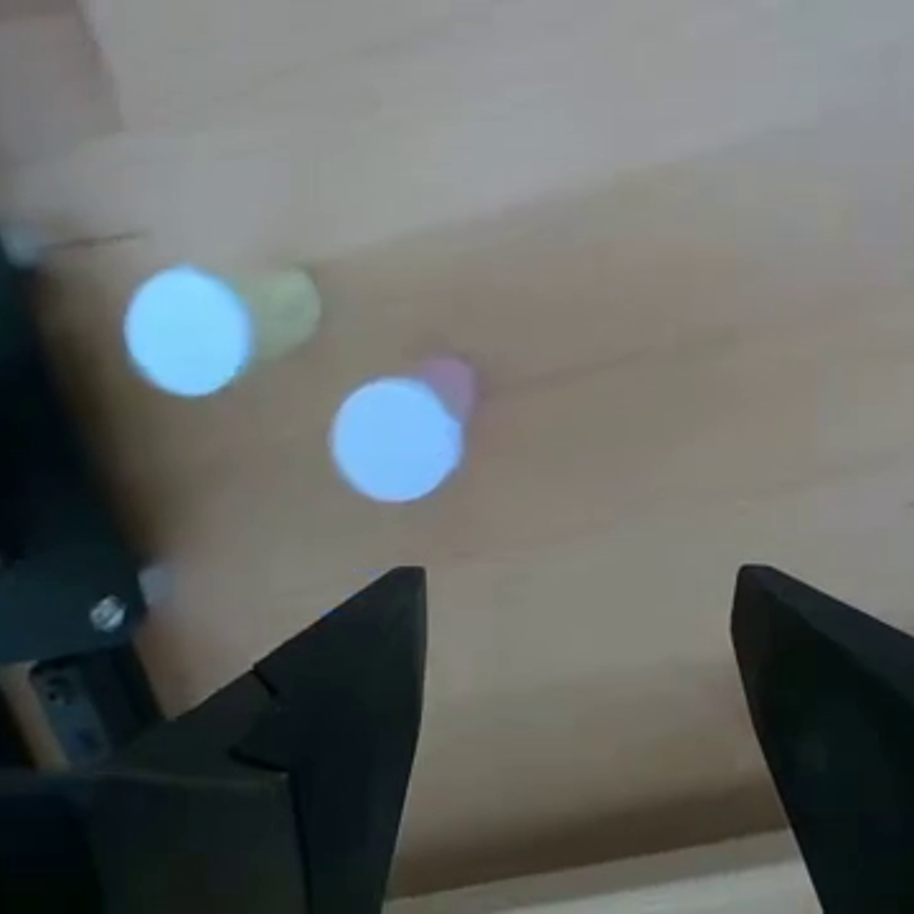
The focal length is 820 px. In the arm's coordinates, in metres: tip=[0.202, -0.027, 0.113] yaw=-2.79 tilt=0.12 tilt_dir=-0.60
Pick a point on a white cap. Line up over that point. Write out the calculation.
White cap: pixel (399, 432)
Going straight down, the gripper lands at: (569, 419)
Gap right in the picture ~ -0.037 m
Gap up in the picture ~ 0.008 m
Picture right, in the arm's axes = (cos(yaw), sin(yaw)) = (cos(-2.79), sin(-2.79)) = (-0.939, -0.344)
Picture up, in the arm's axes = (-sin(yaw), cos(yaw)) = (0.344, -0.939)
Move = gap right * picture right + gap up * picture up = -0.037 * (-0.939, -0.344) + 0.008 * (0.344, -0.939) = (0.037, 0.005) m
Goal = tip + move = (0.202, -0.027) + (0.037, 0.005) = (0.239, -0.022) m
Length of the move = sqrt(0.037**2 + 0.005**2) = 0.037 m
Lined up to begin with (within 0.02 m)? 0.037 >= 0.02, so no
